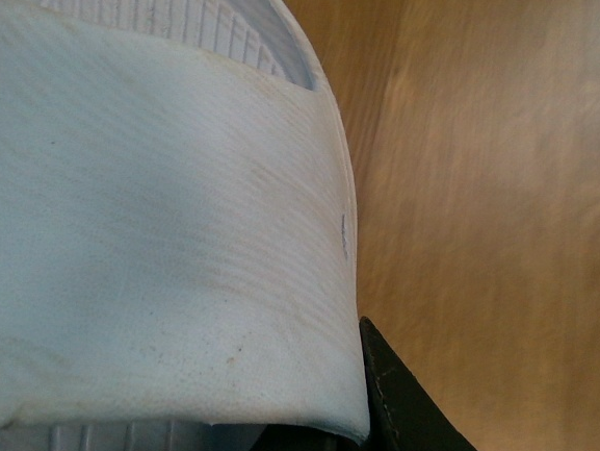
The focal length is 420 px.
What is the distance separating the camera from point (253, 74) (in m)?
0.079

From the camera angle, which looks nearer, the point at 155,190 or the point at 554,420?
the point at 155,190

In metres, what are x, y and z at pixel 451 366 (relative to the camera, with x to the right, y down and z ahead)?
(0.070, 0.065, 0.187)

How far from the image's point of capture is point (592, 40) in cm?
25.4

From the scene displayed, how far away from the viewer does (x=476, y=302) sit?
0.649 feet

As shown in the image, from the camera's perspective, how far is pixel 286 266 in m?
0.068

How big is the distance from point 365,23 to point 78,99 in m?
0.207

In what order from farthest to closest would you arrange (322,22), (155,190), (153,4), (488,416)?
(322,22), (488,416), (153,4), (155,190)

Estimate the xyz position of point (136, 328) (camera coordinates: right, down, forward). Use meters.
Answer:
(-0.023, 0.014, 0.057)

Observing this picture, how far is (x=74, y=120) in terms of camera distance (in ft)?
0.217

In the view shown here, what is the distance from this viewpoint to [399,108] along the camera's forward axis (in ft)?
0.735

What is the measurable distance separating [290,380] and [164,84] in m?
0.052

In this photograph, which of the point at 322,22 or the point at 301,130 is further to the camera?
the point at 322,22

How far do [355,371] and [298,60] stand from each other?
77mm

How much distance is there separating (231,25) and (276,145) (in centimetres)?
4.5

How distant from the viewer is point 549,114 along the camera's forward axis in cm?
23.5

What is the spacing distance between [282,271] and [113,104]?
38 mm

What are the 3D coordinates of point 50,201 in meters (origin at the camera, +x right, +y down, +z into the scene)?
(-0.037, -0.004, 0.062)

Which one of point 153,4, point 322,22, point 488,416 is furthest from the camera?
point 322,22

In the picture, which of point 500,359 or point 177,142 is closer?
point 177,142

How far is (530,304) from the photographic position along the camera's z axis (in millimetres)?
201

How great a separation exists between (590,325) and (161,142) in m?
0.224

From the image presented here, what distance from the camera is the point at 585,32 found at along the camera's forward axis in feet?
0.838
